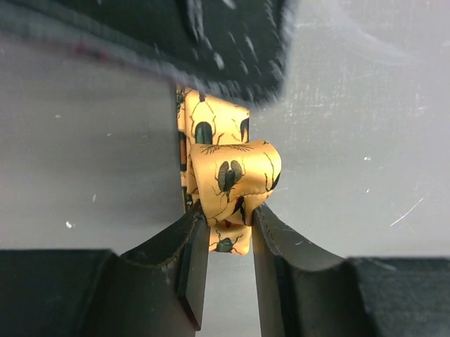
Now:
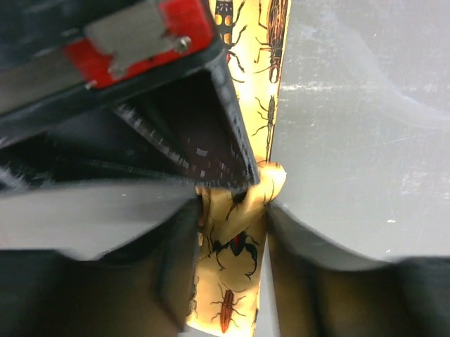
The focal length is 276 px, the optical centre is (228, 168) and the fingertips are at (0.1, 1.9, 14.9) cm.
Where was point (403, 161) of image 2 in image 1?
[371, 97]
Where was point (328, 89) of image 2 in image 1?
[297, 27]
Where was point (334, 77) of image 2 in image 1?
[301, 16]
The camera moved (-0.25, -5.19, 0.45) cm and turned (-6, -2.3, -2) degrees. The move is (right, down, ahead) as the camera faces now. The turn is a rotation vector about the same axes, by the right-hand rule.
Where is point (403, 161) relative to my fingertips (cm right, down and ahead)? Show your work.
In image 1: (371, 97)
Lens distortion: small
Without the rotation = (371, 97) rotated by (6, 2.3, 2) degrees = (393, 69)
Parallax in y = 69 - 161 = -92 px
Pixels from centre = 69 - 168 = -99 px
Depth = (focal length · move down - pixels from centre · move ahead) / parallax = (276 · (-5.19) - (-99) · 0.45) / (-92) = (-1432.44 - (-44.55)) / (-92) = -1387.89 / (-92) = 15.1 cm
Right of the camera = (x - centre x) · depth / focal length = (403 - 228) · 15.1 / 276 = 9.6 cm
Down from the camera = (y - centre y) · depth / focal length = (161 - 168) · 15.1 / 276 = -0.4 cm
Offset = (right, down, depth) - fingertips = (9.6, -0.4, 15.1) - (0.1, 1.9, 14.9) = (9.5, -2.3, 0.2) cm
Would the fingertips close on that exact spot? no
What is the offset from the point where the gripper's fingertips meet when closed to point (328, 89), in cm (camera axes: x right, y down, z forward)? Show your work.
In image 1: (297, 27)
Lens distortion: small
Without the rotation = (297, 27) rotated by (6, 2.3, 2) degrees = (319, -11)
Parallax in y = -11 - 89 = -100 px
Pixels from centre = -11 - 168 = -179 px
Depth = (focal length · move down - pixels from centre · move ahead) / parallax = (276 · (-5.19) - (-179) · 0.45) / (-100) = (-1432.44 - (-80.55)) / (-100) = -1351.89 / (-100) = 13.5 cm
Right of the camera = (x - centre x) · depth / focal length = (328 - 228) · 13.5 / 276 = 4.9 cm
Down from the camera = (y - centre y) · depth / focal length = (89 - 168) · 13.5 / 276 = -3.9 cm
Offset = (right, down, depth) - fingertips = (4.9, -3.9, 13.5) - (0.1, 1.9, 14.9) = (4.8, -5.8, -1.4) cm
Would the fingertips close on that exact spot? no
